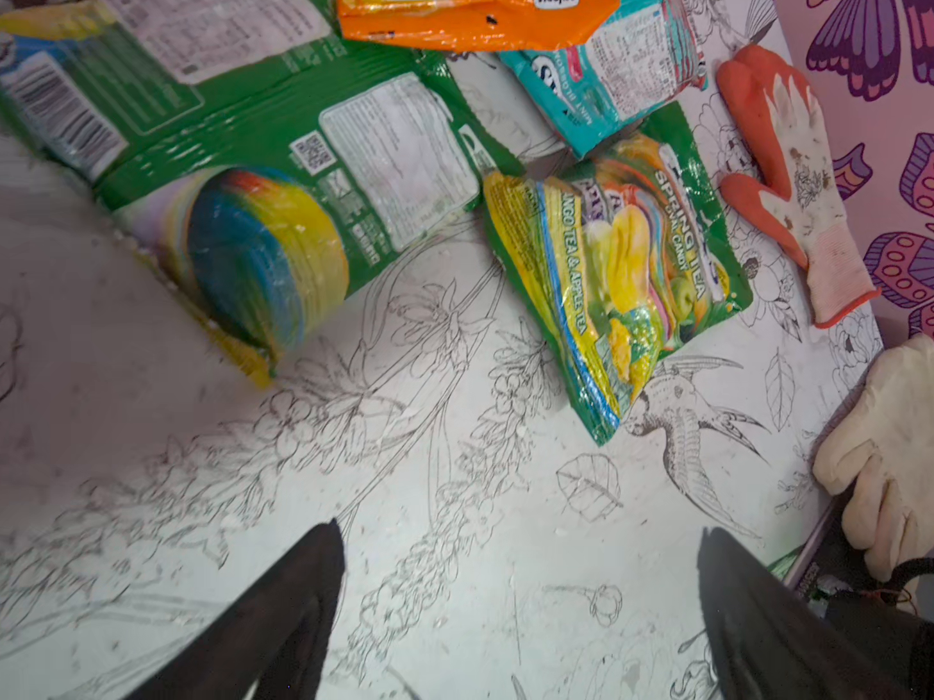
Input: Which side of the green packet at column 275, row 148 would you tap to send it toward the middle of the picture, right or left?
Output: Left.
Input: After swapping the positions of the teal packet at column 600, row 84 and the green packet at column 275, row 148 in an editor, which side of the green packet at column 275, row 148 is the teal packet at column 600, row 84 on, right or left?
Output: Left.
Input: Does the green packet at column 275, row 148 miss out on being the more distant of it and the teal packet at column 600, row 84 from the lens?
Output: Yes.
